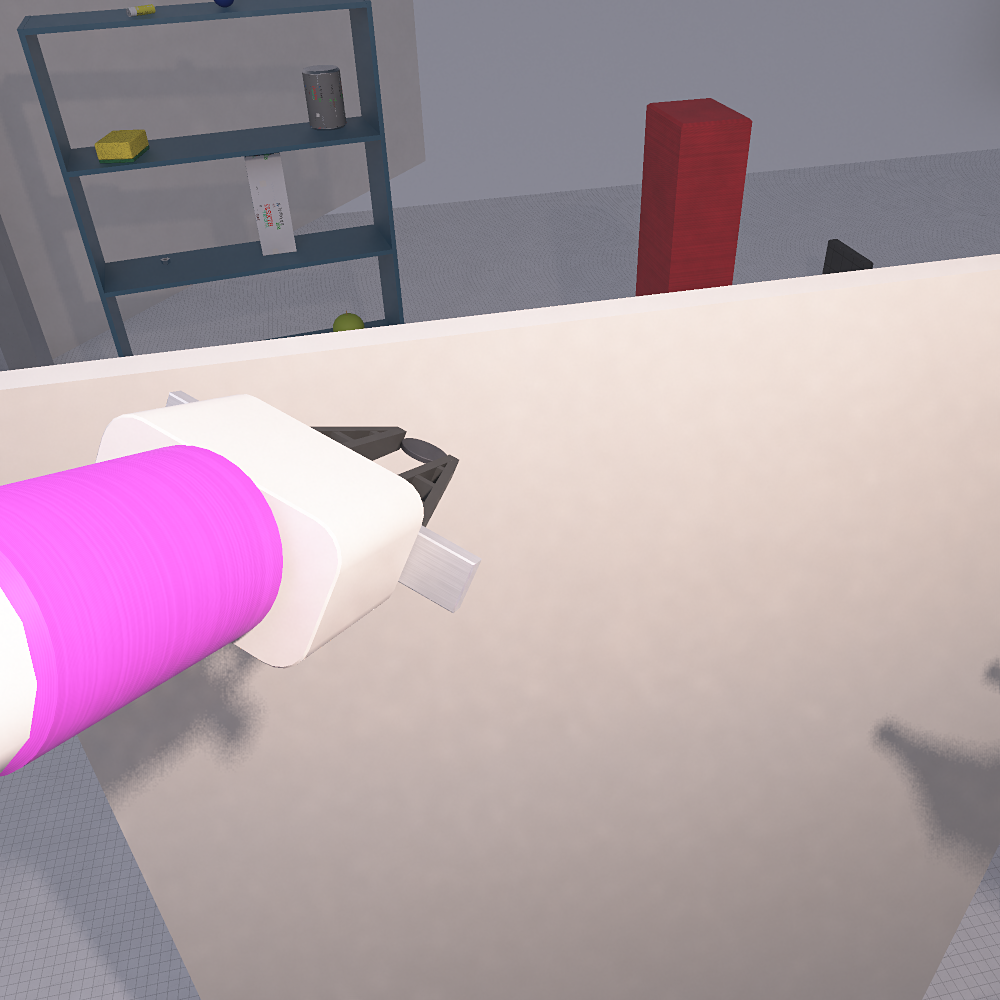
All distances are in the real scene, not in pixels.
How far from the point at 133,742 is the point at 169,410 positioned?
1.318 ft

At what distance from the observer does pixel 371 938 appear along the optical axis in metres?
0.733

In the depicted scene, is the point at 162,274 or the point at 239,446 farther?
the point at 162,274

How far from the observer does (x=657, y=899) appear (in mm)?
792

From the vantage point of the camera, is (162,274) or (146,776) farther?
(162,274)

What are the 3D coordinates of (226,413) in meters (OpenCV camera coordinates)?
(-0.071, -0.023, 0.234)

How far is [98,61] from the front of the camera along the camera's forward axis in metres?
3.018

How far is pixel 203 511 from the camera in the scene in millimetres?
181

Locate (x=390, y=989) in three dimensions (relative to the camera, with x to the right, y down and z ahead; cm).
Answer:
(-9.6, 42.9, 78.5)

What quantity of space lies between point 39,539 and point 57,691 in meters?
0.025

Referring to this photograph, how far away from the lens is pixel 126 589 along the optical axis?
0.514ft

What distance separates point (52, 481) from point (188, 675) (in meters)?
0.396

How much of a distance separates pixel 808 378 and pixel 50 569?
441 millimetres

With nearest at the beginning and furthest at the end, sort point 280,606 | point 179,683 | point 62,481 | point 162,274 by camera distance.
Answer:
point 62,481 → point 280,606 → point 179,683 → point 162,274

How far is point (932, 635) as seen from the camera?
65.8 centimetres

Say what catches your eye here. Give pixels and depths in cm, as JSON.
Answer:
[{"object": "coin", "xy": [421, 450], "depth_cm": 32.9}]

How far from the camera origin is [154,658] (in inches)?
6.52

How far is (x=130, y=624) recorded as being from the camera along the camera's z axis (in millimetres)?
157
